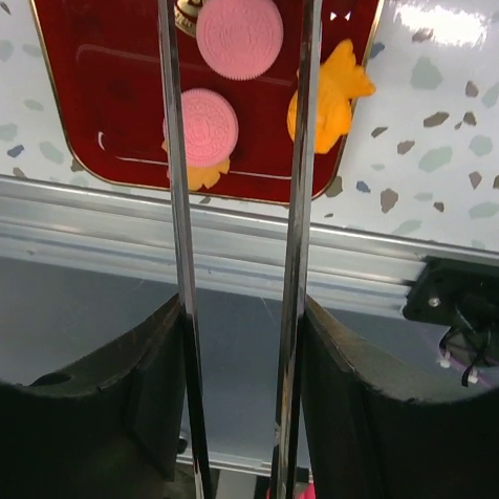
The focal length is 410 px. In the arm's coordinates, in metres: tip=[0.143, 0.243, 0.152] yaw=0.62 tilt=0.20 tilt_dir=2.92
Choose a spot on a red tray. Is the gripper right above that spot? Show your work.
Red tray: at (99, 38)
Spot straight below the gripper: (274, 132)
Offset right in the image ≈ -0.099 m
Offset up in the image ≈ 0.051 m
Image right, in the arm's axes = (cos(yaw), sin(yaw)) = (cos(0.62), sin(0.62)) = (0.814, 0.581)
Image up, in the arm's axes = (-sin(yaw), cos(yaw)) = (-0.581, 0.814)
Move = offset right · image right + offset up · image up = -0.099 · (0.814, 0.581) + 0.051 · (-0.581, 0.814) = (-0.110, -0.016) m
Target = tip + move = (0.143, 0.243) + (-0.110, -0.016) = (0.033, 0.227) m
Distance to move = √((-0.110)² + (-0.016)²) = 0.111 m
Lined up (within 0.02 m)? 0.111 ≥ 0.02, so no
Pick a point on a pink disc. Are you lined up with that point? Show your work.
Pink disc: at (209, 115)
Spot straight below the gripper: (274, 132)
Offset right in the image ≈ -0.036 m
Offset up in the image ≈ 0.015 m
Image right, in the arm's axes = (cos(yaw), sin(yaw)) = (cos(0.62), sin(0.62)) = (0.814, 0.581)
Image up, in the arm's axes = (-sin(yaw), cos(yaw)) = (-0.581, 0.814)
Move = offset right · image right + offset up · image up = -0.036 · (0.814, 0.581) + 0.015 · (-0.581, 0.814) = (-0.038, -0.009) m
Target = tip + move = (0.143, 0.243) + (-0.038, -0.009) = (0.105, 0.234) m
Distance to move = √((-0.038)² + (-0.009)²) = 0.039 m
Lined up (within 0.02 m)? 0.039 ≥ 0.02, so no
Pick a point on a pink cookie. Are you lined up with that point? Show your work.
Pink cookie: at (239, 27)
Spot straight below the gripper: (274, 132)
Offset right in the image ≈ -0.020 m
Offset up in the image ≈ 0.060 m
Image right, in the arm's axes = (cos(yaw), sin(yaw)) = (cos(0.62), sin(0.62)) = (0.814, 0.581)
Image up, in the arm's axes = (-sin(yaw), cos(yaw)) = (-0.581, 0.814)
Move = offset right · image right + offset up · image up = -0.020 · (0.814, 0.581) + 0.060 · (-0.581, 0.814) = (-0.051, 0.037) m
Target = tip + move = (0.143, 0.243) + (-0.051, 0.037) = (0.092, 0.280) m
Distance to move = √((-0.051)² + 0.037²) = 0.063 m
Lined up (within 0.02 m)? 0.063 ≥ 0.02, so no
